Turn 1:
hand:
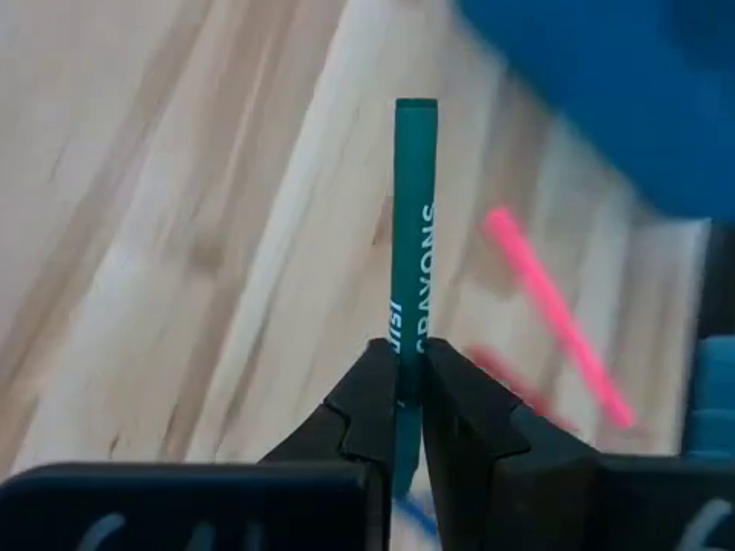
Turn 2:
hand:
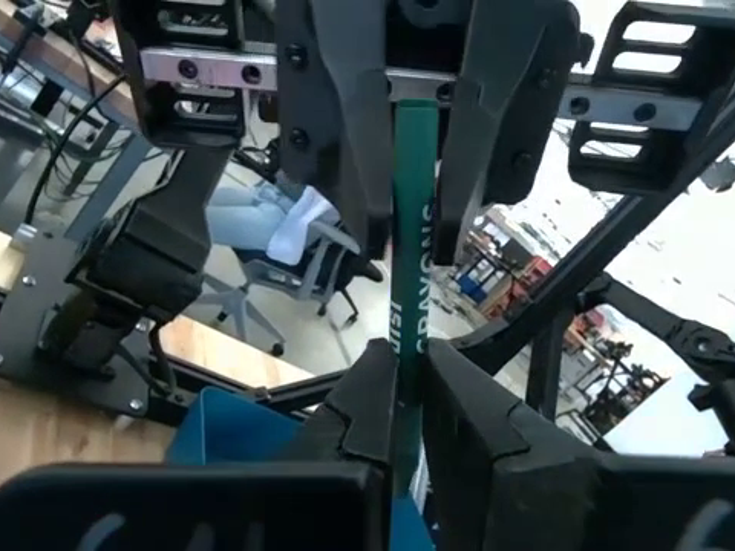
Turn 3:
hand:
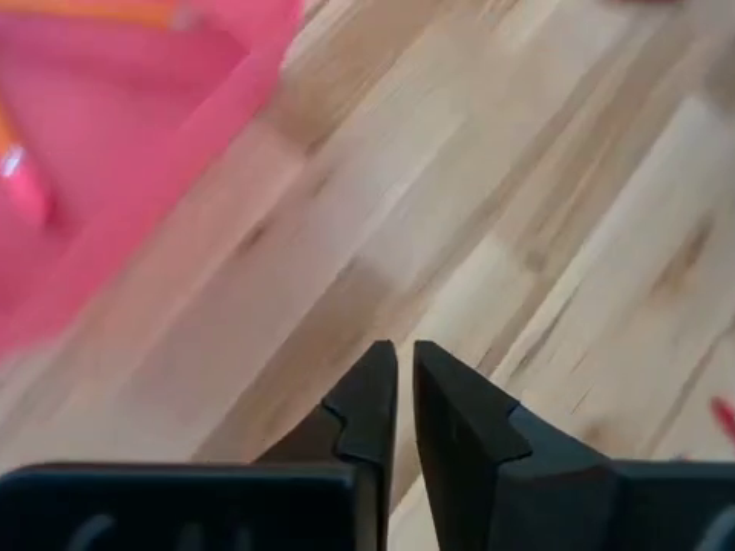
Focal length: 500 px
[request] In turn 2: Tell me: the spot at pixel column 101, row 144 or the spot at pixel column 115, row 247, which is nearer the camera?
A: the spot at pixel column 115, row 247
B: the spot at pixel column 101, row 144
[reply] A: the spot at pixel column 115, row 247
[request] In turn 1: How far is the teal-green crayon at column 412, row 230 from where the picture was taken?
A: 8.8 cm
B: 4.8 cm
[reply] A: 8.8 cm
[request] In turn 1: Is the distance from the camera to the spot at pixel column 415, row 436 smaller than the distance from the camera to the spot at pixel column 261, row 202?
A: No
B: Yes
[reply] B: Yes
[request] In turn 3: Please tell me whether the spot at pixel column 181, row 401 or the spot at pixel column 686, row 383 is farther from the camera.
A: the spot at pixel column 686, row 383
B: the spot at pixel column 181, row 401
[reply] A: the spot at pixel column 686, row 383
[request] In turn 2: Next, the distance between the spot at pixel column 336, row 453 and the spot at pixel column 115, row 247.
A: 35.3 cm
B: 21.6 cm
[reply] A: 35.3 cm
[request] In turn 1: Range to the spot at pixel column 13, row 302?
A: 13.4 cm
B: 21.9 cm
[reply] A: 13.4 cm
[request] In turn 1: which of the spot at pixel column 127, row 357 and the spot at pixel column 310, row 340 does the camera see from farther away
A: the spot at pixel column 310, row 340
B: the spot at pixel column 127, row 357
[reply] A: the spot at pixel column 310, row 340
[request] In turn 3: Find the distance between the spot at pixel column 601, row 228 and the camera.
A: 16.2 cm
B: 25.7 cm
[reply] B: 25.7 cm
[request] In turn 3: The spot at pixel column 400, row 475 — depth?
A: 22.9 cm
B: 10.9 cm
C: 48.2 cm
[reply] A: 22.9 cm
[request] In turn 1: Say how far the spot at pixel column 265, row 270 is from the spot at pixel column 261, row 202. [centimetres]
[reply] 2.4 cm
